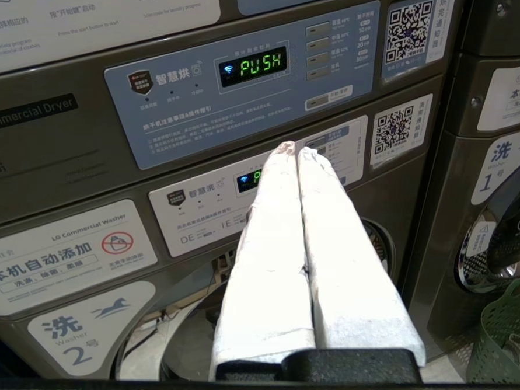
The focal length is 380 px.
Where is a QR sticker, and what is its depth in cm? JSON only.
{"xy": [409, 18], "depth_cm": 42.9}
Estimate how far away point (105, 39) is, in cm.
30.0
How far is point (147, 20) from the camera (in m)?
0.305
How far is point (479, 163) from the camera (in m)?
0.645
